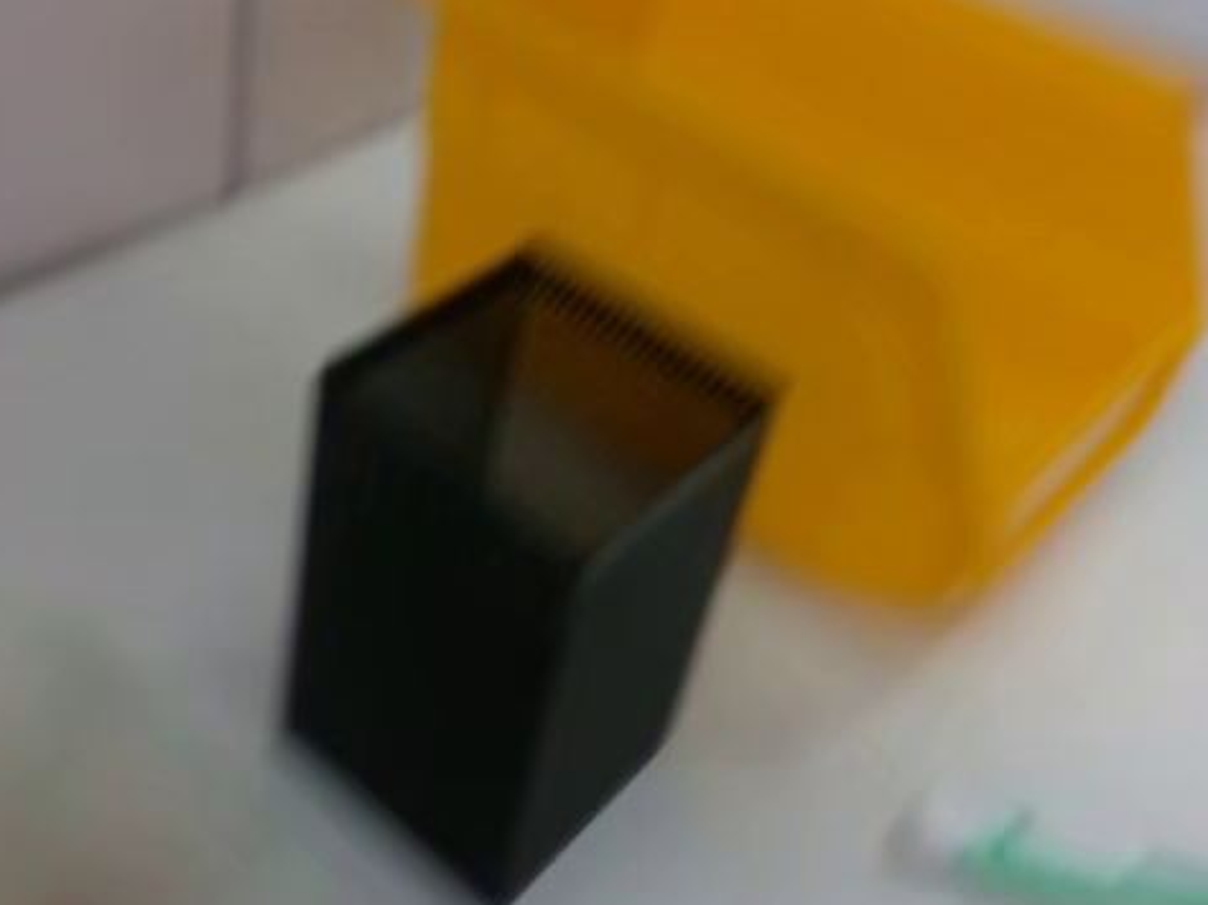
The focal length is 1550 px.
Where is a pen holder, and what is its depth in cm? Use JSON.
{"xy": [516, 605], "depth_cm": 30.6}
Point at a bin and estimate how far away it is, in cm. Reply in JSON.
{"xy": [847, 337], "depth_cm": 39.0}
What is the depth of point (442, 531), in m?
0.31
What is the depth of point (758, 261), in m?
0.40
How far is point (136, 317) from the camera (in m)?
0.50
